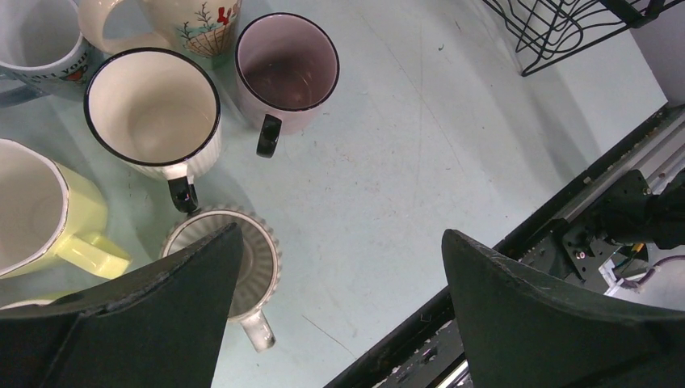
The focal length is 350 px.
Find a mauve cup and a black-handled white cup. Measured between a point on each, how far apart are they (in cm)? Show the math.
Mauve cup: at (286, 54), depth ≈ 34.5 cm
Black-handled white cup: at (150, 104), depth ≈ 31.2 cm
Offset in the image plane ≈ 13.1 cm
Depth offset = 34.5 − 31.2 = 3.3 cm
Distance = √(offset in the image plane² + depth offset²) = √(13.1² + 3.3²) = 13.5 cm
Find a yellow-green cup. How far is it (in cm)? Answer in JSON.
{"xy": [53, 208], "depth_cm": 29.2}
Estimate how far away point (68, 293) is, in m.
0.287
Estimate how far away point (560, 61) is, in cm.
51.5
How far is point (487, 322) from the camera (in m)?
0.102
